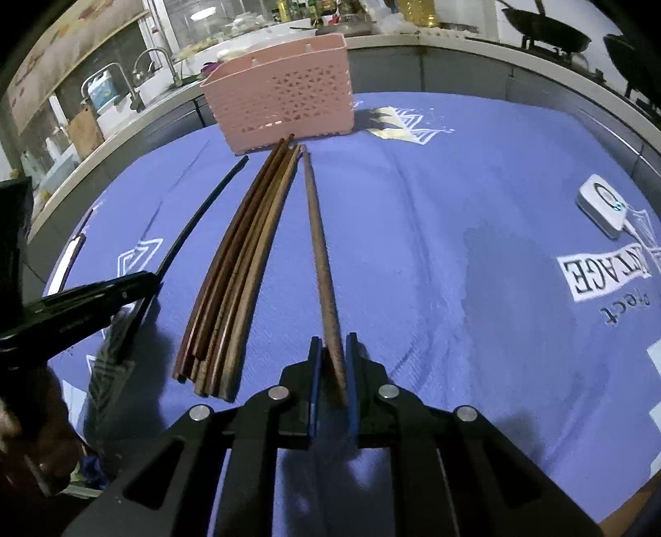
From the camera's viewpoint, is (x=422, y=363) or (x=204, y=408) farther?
(x=422, y=363)

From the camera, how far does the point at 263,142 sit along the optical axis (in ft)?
0.854

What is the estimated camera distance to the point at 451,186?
0.178 meters

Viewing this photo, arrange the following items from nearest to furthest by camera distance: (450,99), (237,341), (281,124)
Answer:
(237,341), (281,124), (450,99)

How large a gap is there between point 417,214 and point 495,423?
5.53 inches

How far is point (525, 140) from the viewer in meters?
0.214

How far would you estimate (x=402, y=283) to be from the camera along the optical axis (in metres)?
0.141

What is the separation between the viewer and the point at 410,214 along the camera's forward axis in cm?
16.8

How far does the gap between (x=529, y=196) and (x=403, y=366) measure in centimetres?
18.5

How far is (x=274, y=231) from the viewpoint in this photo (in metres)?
0.182

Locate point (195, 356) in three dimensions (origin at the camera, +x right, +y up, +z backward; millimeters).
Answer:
(-84, -45, -135)

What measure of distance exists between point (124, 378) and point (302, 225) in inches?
7.55

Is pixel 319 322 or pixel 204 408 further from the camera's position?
pixel 319 322

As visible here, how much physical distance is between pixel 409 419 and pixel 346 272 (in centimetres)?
10.0

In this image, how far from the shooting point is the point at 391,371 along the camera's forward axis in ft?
0.384

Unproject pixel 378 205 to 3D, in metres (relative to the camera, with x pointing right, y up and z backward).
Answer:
(0.034, 0.057, -0.178)

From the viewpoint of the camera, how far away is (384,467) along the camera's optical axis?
0.094 meters

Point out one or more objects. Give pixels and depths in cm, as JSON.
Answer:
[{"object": "brown chopstick", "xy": [320, 256], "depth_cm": 15.9}]
